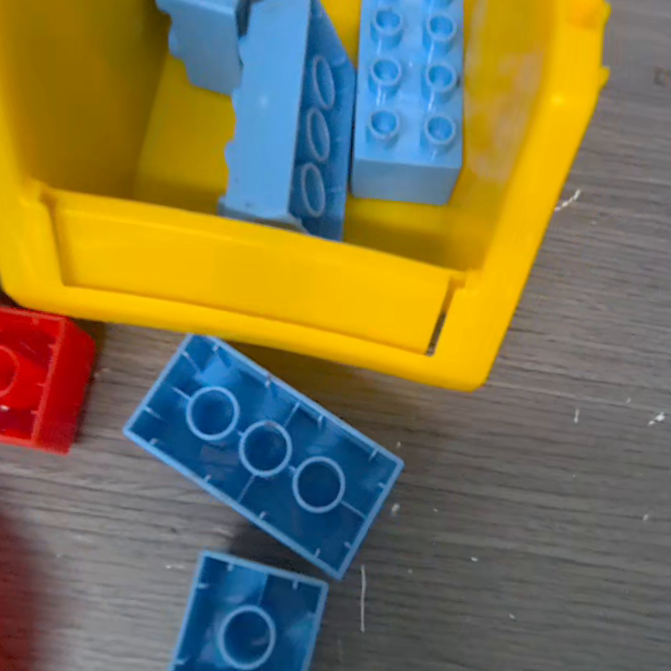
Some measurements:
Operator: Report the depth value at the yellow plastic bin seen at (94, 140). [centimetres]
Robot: Roughly 14.0 cm.
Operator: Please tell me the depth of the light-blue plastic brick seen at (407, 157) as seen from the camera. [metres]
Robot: Roughly 0.156 m.
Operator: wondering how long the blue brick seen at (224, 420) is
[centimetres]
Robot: Roughly 6.3 cm.
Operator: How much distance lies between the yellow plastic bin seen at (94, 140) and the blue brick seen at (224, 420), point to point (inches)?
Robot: Roughly 3.0 in.
